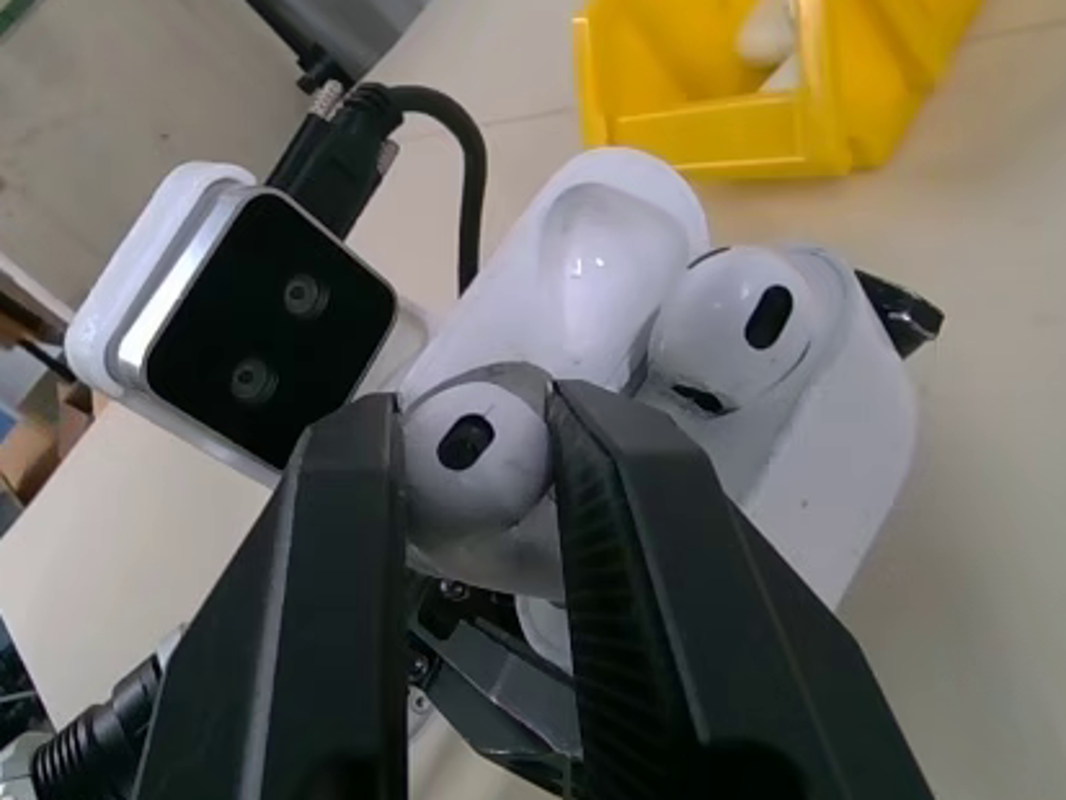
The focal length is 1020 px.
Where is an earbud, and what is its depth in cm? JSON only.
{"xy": [734, 329], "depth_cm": 13.3}
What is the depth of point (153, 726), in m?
0.061
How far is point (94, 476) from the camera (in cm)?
66.9
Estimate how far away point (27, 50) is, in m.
1.068
